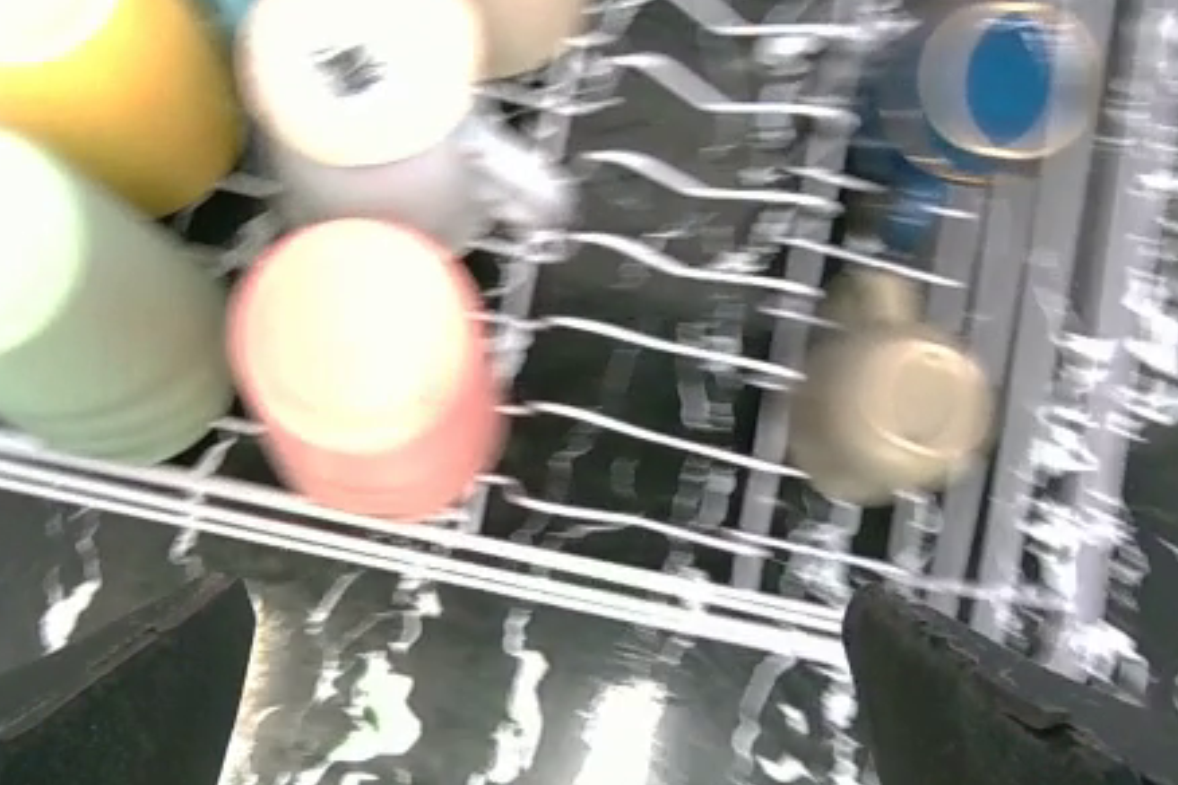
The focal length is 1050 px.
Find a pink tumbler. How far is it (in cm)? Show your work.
Pixel: (367, 361)
Edge pixels: (244, 398), (488, 346)
Span in pixels = √((488 − 244)² + (398 − 346)²) = 249 px
Actual span ≈ 6.2 cm
Depth = focal length × actual span / span in pixels = 1050 × 6.2 / 249 = 26.1 cm
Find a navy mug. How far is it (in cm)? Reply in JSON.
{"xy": [1001, 76], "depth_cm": 34.3}
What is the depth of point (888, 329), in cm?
36.6
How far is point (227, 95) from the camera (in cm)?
36.6
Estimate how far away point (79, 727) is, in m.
0.10
